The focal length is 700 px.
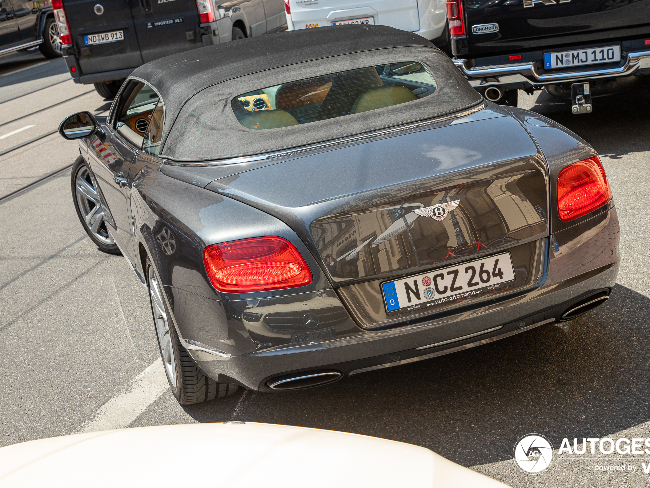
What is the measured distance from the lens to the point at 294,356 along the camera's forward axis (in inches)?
98.5

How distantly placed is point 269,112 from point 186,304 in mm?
975

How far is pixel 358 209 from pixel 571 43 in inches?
166

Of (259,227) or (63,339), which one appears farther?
(63,339)

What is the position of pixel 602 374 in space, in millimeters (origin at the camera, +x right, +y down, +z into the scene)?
(1158, 542, 2934)

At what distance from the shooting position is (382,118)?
3010mm

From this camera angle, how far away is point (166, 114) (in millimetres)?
3333

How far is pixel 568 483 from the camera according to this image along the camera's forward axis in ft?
7.80

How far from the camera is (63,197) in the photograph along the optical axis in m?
6.91

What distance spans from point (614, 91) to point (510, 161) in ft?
12.4

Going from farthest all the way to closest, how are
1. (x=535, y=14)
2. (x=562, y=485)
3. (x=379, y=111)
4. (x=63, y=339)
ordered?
(x=535, y=14)
(x=63, y=339)
(x=379, y=111)
(x=562, y=485)

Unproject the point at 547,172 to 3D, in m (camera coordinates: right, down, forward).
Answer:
(0.83, -0.26, 2.61)

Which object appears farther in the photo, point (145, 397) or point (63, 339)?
point (63, 339)

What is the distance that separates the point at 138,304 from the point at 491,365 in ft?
7.44

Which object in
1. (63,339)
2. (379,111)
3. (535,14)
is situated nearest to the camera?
(379,111)

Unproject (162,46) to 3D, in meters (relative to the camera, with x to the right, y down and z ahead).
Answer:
(-2.23, -2.71, 9.60)

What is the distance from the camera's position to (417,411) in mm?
2892

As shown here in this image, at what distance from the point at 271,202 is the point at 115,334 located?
6.35ft

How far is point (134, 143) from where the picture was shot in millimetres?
3779

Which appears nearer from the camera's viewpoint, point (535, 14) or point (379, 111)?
point (379, 111)

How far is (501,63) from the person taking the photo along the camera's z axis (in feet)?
20.0

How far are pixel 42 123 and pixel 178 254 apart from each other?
8.64 metres

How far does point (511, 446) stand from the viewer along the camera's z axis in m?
2.59
